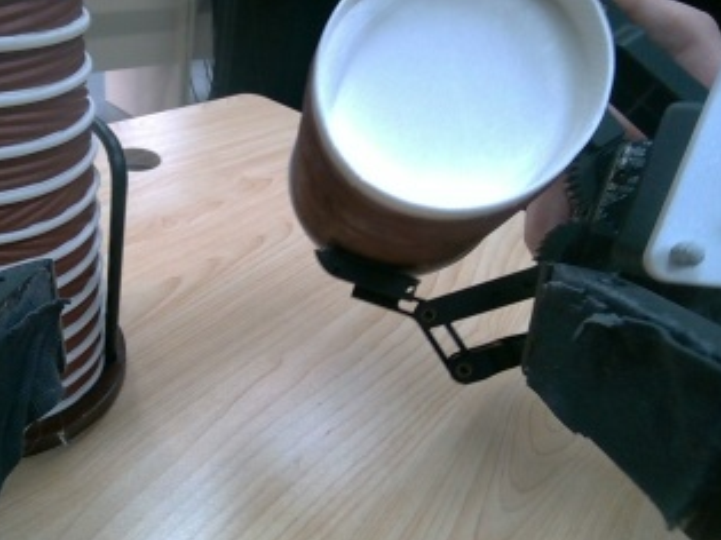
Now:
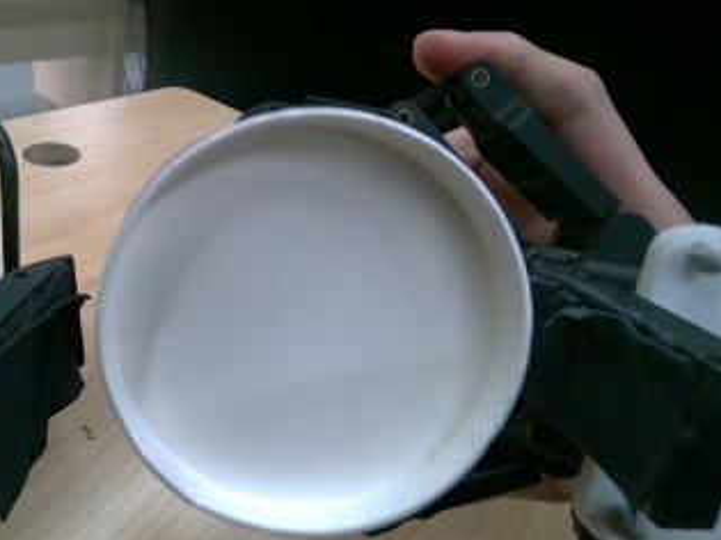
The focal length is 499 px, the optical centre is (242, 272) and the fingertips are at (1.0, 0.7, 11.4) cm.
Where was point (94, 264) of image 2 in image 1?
[179, 264]
